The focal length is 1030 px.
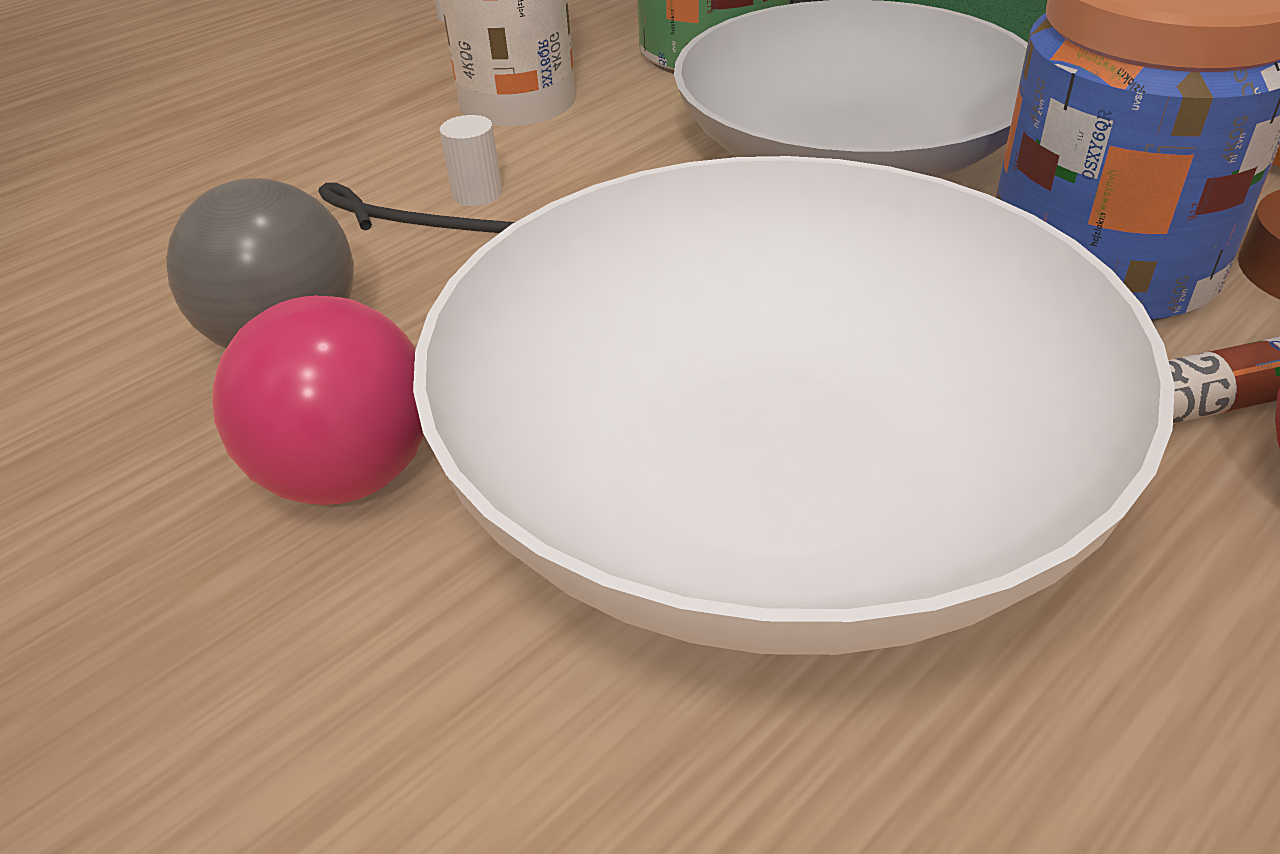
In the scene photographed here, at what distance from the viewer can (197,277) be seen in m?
0.307

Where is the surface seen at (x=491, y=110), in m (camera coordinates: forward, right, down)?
(0.462, -0.067, -0.142)

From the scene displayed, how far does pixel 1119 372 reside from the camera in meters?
0.262

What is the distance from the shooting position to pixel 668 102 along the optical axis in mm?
477

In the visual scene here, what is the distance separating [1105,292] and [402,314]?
22.4 cm

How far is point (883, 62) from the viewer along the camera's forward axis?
0.466m

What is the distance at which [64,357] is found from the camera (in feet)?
1.145

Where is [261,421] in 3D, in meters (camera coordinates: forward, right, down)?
(0.254, -0.094, -0.001)

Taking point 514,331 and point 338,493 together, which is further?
point 514,331

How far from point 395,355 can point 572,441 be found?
56 millimetres

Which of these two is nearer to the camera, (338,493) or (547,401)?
(338,493)

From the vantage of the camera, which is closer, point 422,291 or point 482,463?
point 482,463

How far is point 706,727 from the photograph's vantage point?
0.763ft

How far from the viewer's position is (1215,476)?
28.4cm

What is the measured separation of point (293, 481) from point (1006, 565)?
0.578ft

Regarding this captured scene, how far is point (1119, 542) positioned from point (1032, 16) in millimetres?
300

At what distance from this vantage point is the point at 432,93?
49.6 cm
